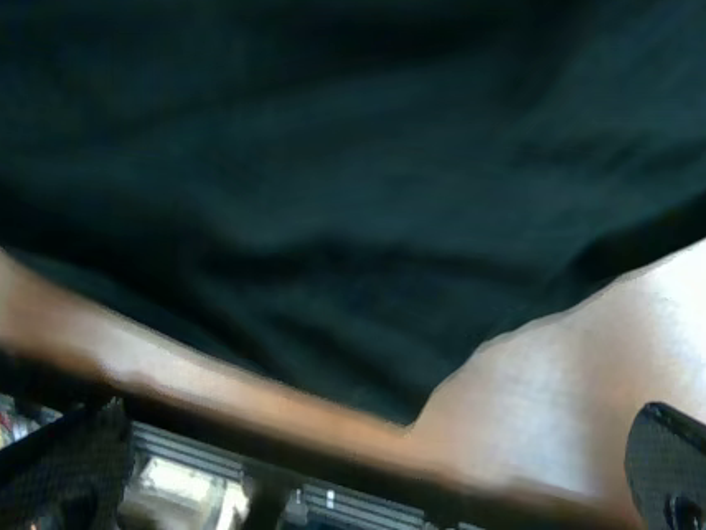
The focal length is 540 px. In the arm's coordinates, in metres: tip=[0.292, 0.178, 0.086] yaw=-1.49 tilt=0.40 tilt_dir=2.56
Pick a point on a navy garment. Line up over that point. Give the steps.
Navy garment: at (335, 144)
Going straight down, the gripper lands at: (460, 141)
Offset right in the image ≈ -0.041 m
Offset up in the image ≈ -0.008 m
Image right, in the arm's axes = (cos(yaw), sin(yaw)) = (cos(-1.49), sin(-1.49)) = (0.081, -0.997)
Image up, in the arm's axes = (-sin(yaw), cos(yaw)) = (0.997, 0.081)
Move = offset right × image right + offset up × image up = -0.041 × (0.081, -0.997) + (-0.008) × (0.997, 0.081) = (-0.011, 0.040) m
Goal = tip + move = (0.292, 0.178) + (-0.011, 0.040) = (0.281, 0.218) m
Length of the move = √((-0.011)² + 0.040²) = 0.041 m
Lined up before the move (within 0.02 m)? 0.041 ≥ 0.02, so no
